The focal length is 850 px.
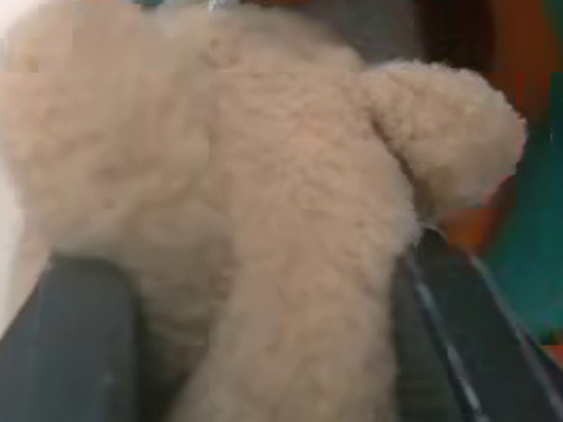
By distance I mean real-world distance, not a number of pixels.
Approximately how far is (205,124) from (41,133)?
0.051 ft

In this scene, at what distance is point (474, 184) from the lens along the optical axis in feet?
0.305

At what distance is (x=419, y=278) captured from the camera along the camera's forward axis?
7.5cm

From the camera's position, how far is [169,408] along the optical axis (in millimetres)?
72

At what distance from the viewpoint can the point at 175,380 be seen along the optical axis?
0.073m

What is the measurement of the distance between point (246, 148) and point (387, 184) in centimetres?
1.4

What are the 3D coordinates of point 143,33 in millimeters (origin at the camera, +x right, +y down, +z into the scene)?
(-13, -17, 81)

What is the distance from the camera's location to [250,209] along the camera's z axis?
7.8 cm

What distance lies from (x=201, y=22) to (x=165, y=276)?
3.2 cm

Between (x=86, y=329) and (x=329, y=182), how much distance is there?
29 millimetres

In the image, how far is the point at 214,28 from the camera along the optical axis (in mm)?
90

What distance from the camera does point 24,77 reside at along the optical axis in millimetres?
75

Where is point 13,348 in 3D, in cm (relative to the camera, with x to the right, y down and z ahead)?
(-2.0, 1.1, 6.2)

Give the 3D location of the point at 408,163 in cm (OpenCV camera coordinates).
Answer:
(1.3, -0.5, 9.0)

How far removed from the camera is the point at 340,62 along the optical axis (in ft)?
0.304

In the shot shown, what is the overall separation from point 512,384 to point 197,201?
29 mm

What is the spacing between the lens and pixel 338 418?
0.070 metres
